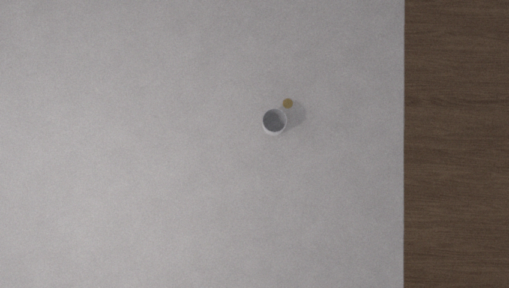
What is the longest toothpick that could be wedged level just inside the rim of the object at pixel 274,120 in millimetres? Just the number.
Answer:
47
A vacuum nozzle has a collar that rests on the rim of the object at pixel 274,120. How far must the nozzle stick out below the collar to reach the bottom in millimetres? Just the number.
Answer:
45
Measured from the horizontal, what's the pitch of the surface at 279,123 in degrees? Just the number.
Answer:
0
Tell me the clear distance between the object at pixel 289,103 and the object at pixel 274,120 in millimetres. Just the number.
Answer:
22
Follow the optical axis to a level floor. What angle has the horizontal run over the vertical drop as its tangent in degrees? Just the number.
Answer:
9
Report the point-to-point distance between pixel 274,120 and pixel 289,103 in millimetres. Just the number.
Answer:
48
